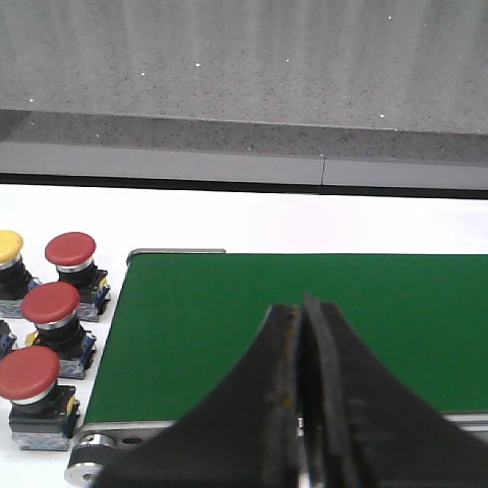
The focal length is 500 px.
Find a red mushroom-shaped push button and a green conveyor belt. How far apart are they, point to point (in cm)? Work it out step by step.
Red mushroom-shaped push button: at (26, 373), depth ~ 31.3 cm
Green conveyor belt: at (483, 332), depth ~ 37.2 cm
Offset across the image ~ 30.6 cm
Depth offset = 37.2 - 31.3 = 5.9 cm
Straight-line distance = sqrt(offset across the image**2 + depth offset**2) = sqrt(30.6**2 + 5.9**2) = 31.2 cm
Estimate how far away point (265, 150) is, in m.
0.576
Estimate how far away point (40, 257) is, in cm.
49.7
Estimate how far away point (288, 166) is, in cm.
59.9
